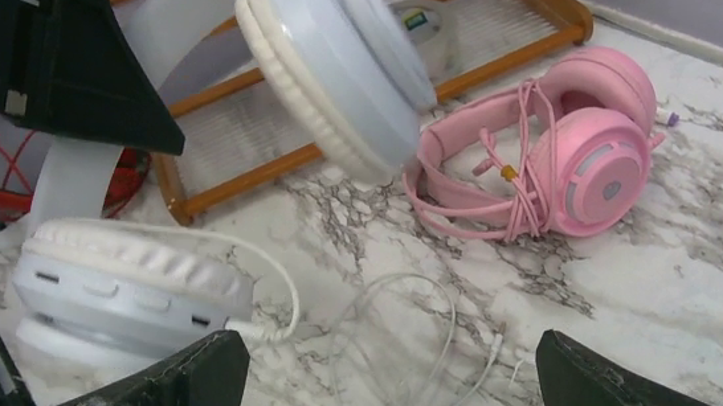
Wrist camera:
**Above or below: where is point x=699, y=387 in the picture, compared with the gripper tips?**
In the picture, point x=699, y=387 is below the gripper tips.

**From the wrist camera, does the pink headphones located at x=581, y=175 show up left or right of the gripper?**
Confirmed: right.

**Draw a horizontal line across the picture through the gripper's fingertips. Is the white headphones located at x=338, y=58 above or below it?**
The white headphones located at x=338, y=58 appears above the gripper's fingertips in the picture.

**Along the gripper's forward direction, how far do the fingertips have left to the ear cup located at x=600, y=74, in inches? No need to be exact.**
Close to 12 inches.

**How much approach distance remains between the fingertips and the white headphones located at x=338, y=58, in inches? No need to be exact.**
I'd say 4 inches.

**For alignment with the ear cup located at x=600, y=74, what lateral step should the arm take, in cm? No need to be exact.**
About 16 centimetres to the right, I think.

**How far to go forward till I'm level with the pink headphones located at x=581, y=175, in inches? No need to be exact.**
9 inches or so.

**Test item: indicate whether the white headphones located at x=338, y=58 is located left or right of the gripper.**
The answer is left.

